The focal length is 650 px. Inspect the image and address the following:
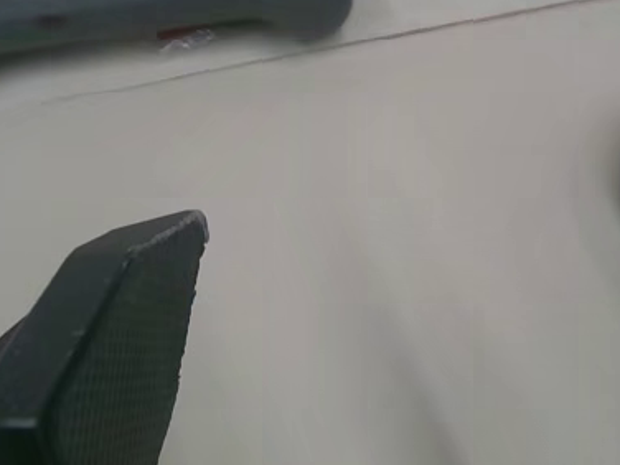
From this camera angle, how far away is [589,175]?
238 mm

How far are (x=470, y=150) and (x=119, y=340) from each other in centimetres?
20.2

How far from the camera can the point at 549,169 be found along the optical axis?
24.2 centimetres

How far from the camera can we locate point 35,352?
0.215ft

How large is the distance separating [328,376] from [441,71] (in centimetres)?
15.9

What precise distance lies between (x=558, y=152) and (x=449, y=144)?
43 mm

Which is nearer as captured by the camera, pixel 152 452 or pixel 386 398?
pixel 152 452

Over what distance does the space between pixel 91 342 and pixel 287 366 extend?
133mm

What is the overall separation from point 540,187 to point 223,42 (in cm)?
16.8

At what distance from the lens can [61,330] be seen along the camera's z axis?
0.222ft

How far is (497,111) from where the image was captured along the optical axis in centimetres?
26.7

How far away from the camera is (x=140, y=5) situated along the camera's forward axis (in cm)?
28.4

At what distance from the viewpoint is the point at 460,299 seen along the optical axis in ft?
0.678

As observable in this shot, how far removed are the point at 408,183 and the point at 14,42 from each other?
184mm

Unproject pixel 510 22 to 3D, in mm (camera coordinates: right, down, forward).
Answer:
(101, -106, 312)

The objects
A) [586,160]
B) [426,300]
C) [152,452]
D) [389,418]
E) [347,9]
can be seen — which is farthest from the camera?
[347,9]

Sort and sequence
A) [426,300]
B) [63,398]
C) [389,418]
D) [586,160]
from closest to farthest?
[63,398], [389,418], [426,300], [586,160]

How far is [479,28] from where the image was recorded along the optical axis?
1.018 feet

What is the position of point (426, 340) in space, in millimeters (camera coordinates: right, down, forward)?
(36, 33, 198)

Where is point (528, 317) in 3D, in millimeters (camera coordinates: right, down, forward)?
(68, 27, 200)

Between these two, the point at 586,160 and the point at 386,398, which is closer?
the point at 386,398

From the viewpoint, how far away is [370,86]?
28.5 cm

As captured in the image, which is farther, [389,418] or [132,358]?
[389,418]
